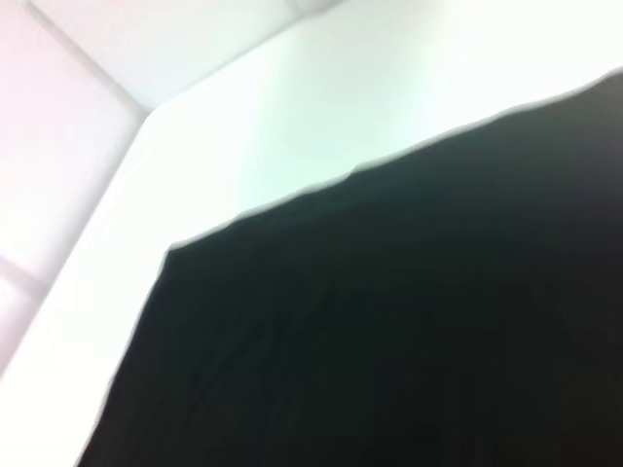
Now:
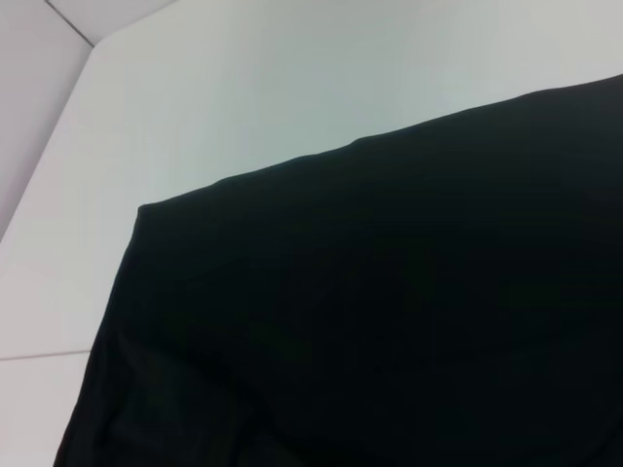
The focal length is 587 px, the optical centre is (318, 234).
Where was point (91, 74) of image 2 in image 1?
[143, 139]
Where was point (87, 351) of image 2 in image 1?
[109, 376]
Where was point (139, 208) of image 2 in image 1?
[167, 250]
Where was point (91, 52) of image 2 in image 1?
[146, 119]
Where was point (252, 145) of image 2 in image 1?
[266, 186]
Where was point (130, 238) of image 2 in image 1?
[157, 275]
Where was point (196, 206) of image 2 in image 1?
[213, 242]
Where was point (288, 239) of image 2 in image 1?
[287, 264]
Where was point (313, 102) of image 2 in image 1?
[320, 145]
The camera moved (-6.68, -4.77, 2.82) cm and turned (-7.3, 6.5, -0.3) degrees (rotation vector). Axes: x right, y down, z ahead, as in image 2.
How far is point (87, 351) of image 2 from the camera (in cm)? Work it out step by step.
Same point in image 1: (109, 376)
Lens distortion: small
Without the rotation = (109, 376) rotated by (7.3, -6.5, 0.3) degrees = (36, 302)
Shift in x = 36 - 87 = -51 px
Pixels from centre = 36 - 318 = -282 px
Depth = (focal length * move right - pixels from centre * move ahead) / shift = (587 * (-6.68) - (-282) * 2.82) / (-51) = (-3921.16 - (-795.24)) / (-51) = -3125.92 / (-51) = 61.3 cm
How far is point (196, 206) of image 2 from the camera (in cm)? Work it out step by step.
Same point in image 1: (213, 242)
Lens distortion: small
Without the rotation = (213, 242) rotated by (7.3, -6.5, 0.3) degrees = (142, 165)
Shift in x = 142 - 196 = -54 px
Pixels from centre = 142 - 318 = -176 px
Depth = (focal length * move right - pixels from centre * move ahead) / shift = (587 * (-6.68) - (-176) * 2.82) / (-54) = (-3921.16 - (-496.32)) / (-54) = -3424.84 / (-54) = 63.4 cm
